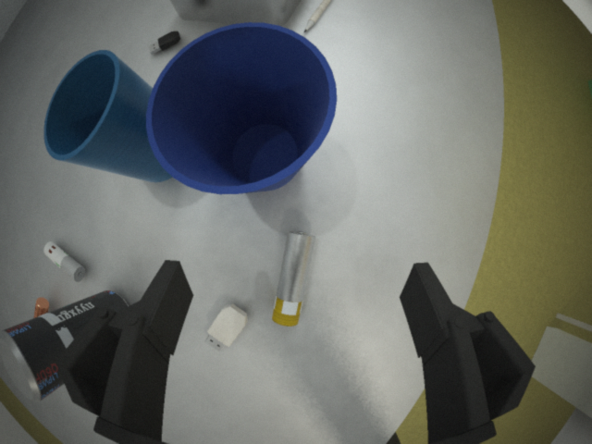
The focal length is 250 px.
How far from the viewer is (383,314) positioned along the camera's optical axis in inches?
7.67

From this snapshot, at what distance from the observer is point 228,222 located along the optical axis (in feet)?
0.636

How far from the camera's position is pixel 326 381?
19.6 centimetres

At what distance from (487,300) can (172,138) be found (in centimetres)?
150.9

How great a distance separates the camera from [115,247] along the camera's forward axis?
0.195 m

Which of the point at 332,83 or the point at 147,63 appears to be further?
the point at 147,63

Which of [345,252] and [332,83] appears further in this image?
[345,252]

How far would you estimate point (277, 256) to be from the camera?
194 millimetres

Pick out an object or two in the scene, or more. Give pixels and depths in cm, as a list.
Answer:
- plug [226,326]: 18.4 cm
- pen [317,14]: 18.3 cm
- can [52,341]: 9.4 cm
- cup [241,108]: 15.8 cm
- battery [293,277]: 17.3 cm
- mug [116,127]: 9.9 cm

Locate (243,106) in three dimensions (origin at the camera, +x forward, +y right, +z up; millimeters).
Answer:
(157, -36, 79)

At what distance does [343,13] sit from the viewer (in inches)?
7.48

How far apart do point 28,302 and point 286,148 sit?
423 millimetres

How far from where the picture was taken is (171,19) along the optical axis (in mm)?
190

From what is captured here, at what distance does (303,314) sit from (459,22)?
376 millimetres

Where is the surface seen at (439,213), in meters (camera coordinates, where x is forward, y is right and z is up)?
(0.193, 0.126, 0.008)

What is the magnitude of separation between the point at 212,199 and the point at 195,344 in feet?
0.435

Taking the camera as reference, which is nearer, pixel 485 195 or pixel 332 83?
pixel 332 83

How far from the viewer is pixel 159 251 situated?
0.639ft
